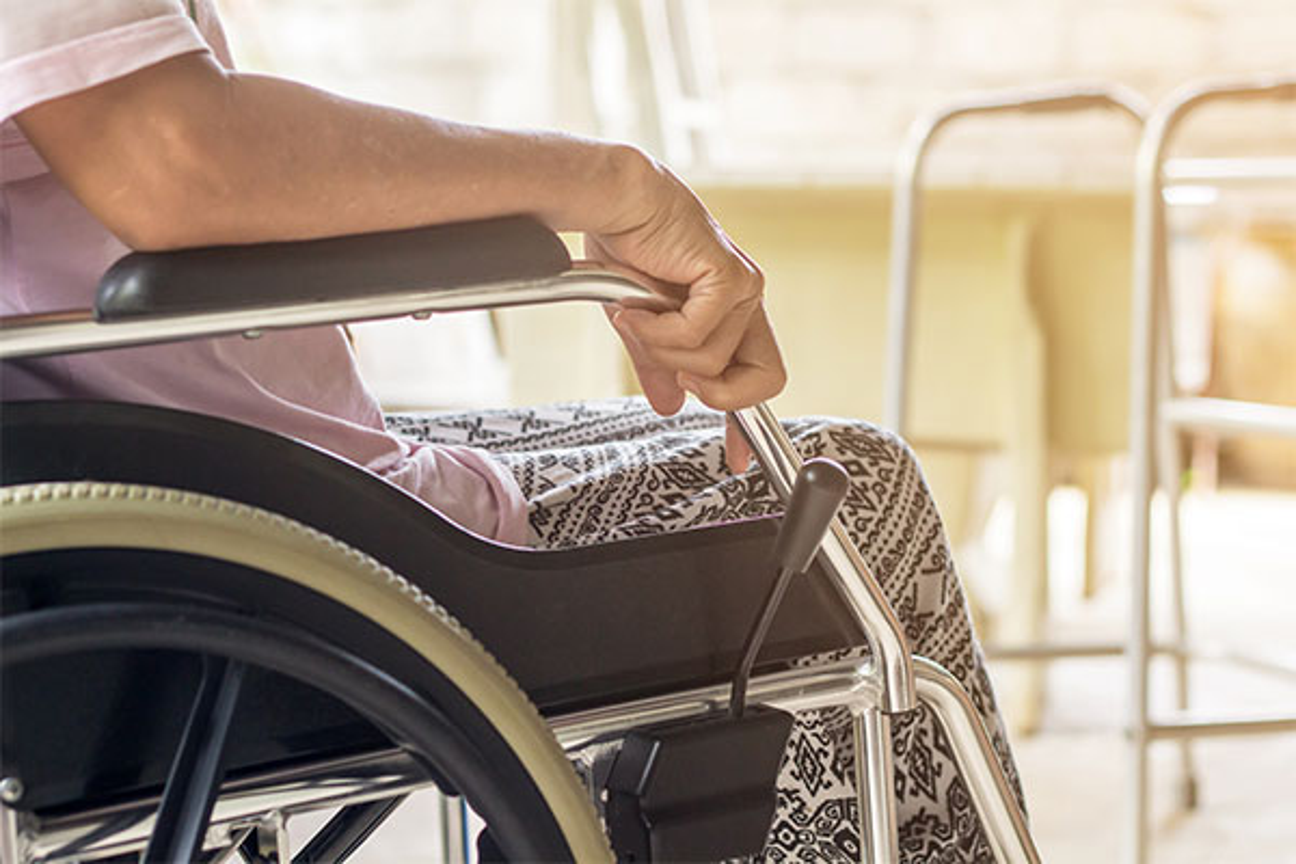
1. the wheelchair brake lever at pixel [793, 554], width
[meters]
0.022 m
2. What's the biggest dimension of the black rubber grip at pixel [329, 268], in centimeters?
23.5 cm
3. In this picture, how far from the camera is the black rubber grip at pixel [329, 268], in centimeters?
126.9 cm
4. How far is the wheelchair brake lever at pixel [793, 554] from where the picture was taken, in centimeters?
136.1 cm
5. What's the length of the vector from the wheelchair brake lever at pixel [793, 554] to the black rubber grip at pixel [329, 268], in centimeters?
29.7 cm
